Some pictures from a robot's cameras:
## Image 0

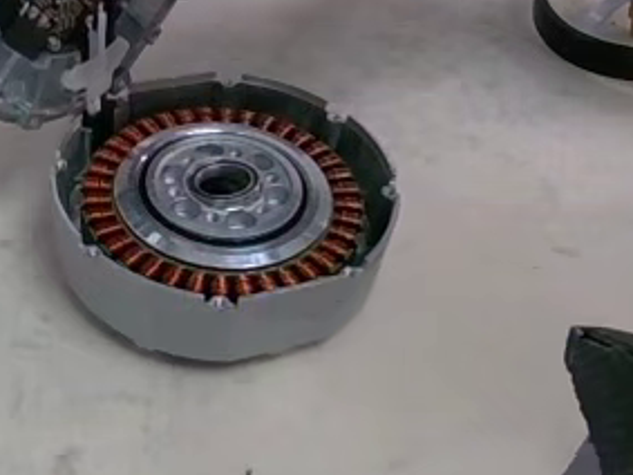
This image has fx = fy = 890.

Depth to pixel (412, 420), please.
~22 cm
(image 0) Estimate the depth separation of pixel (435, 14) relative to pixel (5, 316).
~14 cm
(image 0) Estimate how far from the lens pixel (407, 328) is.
~24 cm
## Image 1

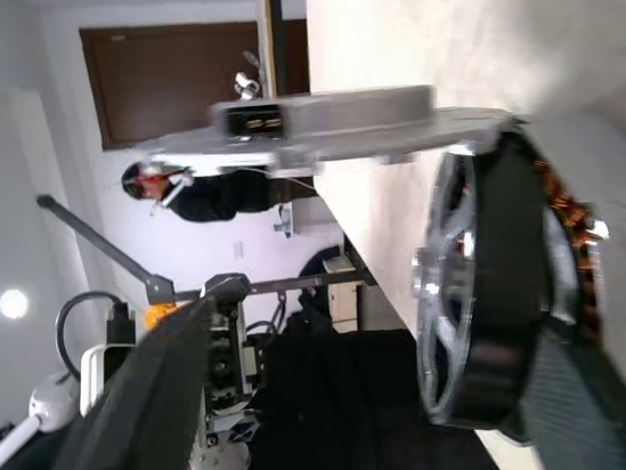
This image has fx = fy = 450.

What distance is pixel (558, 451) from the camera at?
~8 cm
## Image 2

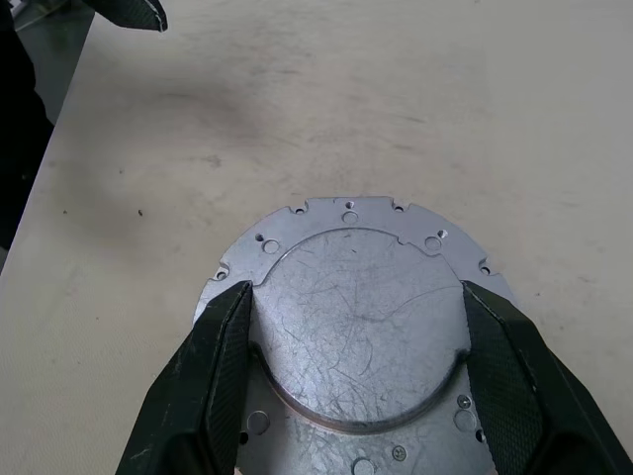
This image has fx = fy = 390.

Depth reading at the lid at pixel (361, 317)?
~10 cm
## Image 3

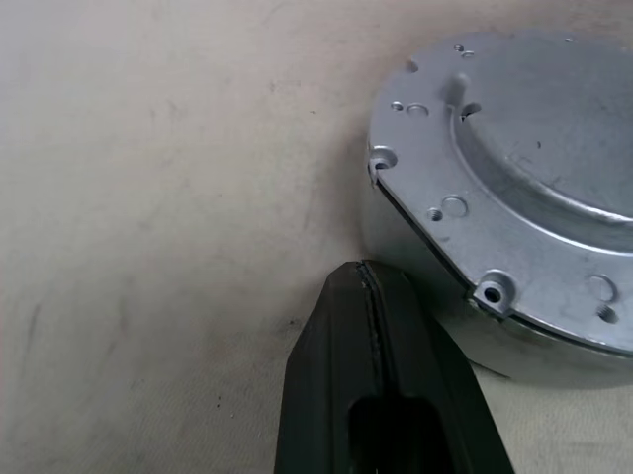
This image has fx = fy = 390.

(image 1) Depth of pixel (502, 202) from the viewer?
~10 cm
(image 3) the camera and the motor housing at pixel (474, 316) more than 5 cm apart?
Yes
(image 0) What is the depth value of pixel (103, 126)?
~24 cm
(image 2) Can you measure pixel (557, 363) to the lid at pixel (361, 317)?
~4 cm
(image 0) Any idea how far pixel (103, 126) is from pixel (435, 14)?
~17 cm
